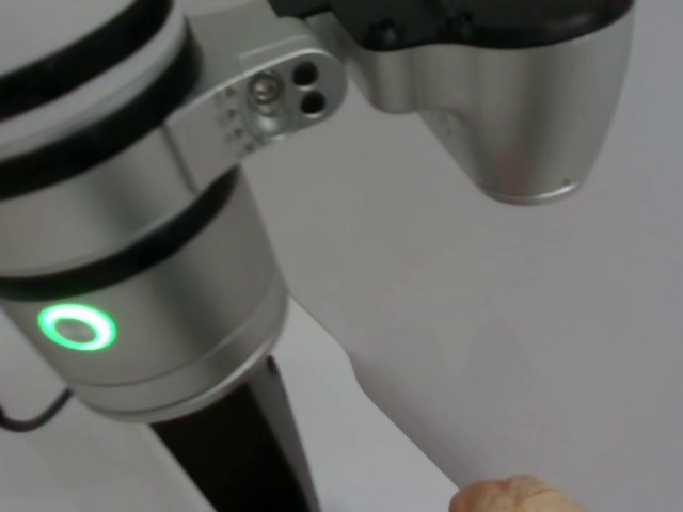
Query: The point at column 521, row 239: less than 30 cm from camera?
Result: nope
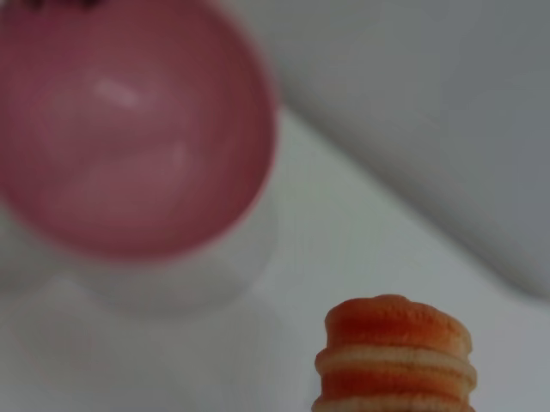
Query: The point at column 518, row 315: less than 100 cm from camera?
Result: yep
